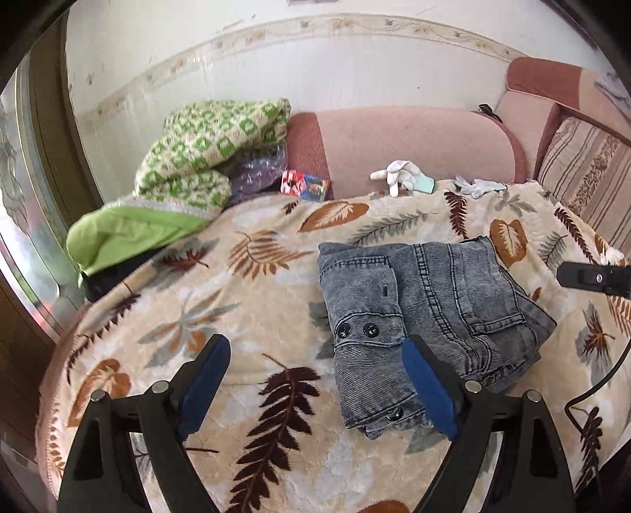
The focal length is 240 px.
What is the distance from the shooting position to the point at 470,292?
21.8 centimetres

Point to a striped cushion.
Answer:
(584, 170)

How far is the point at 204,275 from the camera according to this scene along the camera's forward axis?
0.392m

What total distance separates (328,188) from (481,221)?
36.4cm

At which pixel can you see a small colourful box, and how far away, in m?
[304,186], 0.567 m

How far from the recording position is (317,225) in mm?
474

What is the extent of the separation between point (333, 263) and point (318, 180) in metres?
0.340

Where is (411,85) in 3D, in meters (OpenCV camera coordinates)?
(0.351, -0.675, 0.631)

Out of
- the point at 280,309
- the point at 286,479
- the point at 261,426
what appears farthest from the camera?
the point at 280,309

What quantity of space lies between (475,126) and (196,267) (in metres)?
0.851

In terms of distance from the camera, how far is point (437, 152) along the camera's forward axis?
532 millimetres

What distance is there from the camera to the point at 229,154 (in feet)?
1.671

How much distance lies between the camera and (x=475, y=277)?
238mm

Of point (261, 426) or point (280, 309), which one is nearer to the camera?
point (261, 426)

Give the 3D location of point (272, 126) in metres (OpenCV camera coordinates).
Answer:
(-0.112, -0.386, 0.555)

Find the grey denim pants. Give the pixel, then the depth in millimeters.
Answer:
[426, 312], 223 millimeters

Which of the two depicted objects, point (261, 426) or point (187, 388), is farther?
point (261, 426)

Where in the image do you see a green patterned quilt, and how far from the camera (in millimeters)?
(205, 158), 472 millimeters

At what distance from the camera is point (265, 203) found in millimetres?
541

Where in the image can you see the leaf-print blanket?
(221, 300)

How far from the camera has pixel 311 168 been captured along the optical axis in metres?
0.561

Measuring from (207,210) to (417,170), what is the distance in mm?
510
